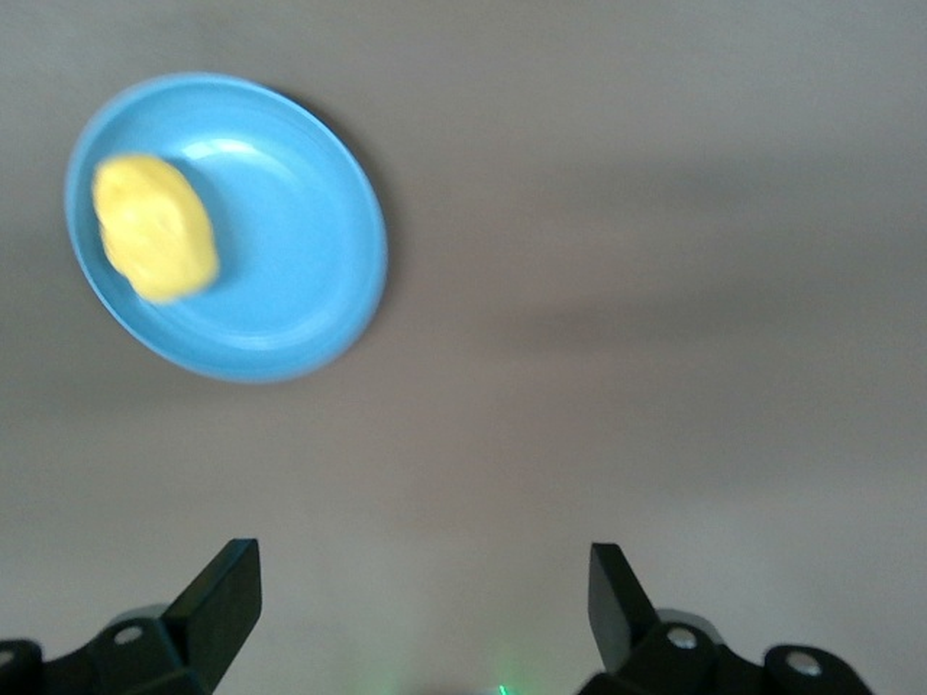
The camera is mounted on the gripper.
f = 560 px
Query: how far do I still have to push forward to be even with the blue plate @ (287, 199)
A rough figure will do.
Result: Roughly 226 millimeters
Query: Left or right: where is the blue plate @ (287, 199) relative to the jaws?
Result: Left
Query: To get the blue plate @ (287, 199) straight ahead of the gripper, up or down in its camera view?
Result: Up
